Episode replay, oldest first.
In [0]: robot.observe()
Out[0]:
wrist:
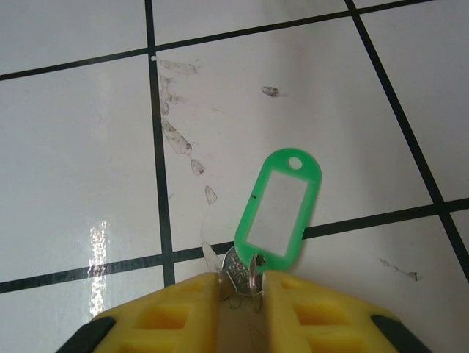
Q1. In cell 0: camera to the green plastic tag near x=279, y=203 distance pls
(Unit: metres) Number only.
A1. 0.108

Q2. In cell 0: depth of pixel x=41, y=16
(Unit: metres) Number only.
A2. 0.154

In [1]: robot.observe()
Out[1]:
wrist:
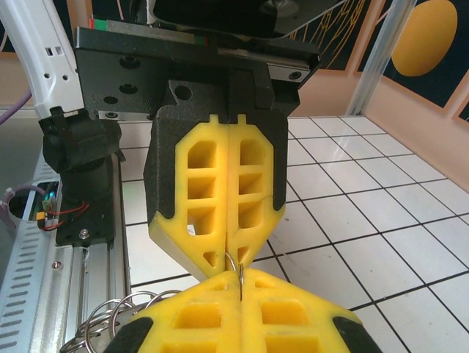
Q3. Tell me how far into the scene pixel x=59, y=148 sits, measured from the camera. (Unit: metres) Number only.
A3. 0.348

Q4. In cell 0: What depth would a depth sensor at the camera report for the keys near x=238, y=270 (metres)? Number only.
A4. 0.100

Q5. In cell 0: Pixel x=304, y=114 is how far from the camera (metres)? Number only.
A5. 0.121

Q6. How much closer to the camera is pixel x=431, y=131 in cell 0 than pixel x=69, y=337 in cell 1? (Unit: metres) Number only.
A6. 0.179

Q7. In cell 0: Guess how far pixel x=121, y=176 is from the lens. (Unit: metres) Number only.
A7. 0.117

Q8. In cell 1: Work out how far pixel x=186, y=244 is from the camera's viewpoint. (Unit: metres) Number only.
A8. 0.103

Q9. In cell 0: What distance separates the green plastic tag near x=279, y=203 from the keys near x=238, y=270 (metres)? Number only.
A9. 0.028

